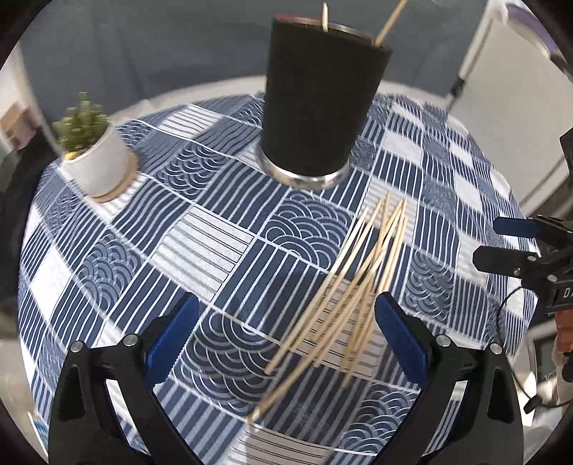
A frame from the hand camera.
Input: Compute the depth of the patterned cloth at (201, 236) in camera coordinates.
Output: Somewhere near 19.3 centimeters.
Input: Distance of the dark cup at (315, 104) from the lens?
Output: Close to 15.4 centimeters.
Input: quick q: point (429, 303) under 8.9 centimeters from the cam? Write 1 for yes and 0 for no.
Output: 0
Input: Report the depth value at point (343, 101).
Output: Estimated at 15.0 centimeters.
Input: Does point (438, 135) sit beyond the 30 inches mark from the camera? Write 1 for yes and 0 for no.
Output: 0
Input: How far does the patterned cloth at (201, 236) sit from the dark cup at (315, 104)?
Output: Around 15.2 centimeters.
